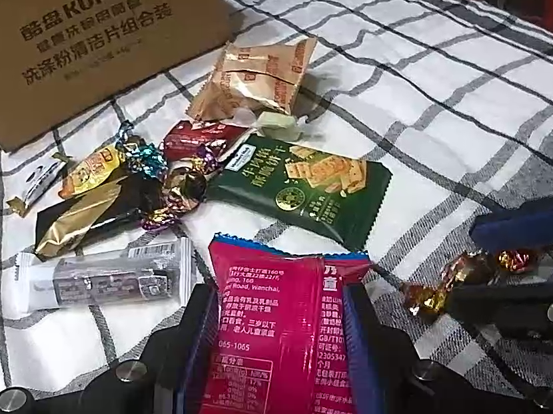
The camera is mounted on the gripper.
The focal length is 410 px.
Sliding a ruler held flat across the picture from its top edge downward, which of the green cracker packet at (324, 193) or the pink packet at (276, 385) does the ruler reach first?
the green cracker packet

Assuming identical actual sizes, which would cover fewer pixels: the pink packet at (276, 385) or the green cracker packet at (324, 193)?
the green cracker packet

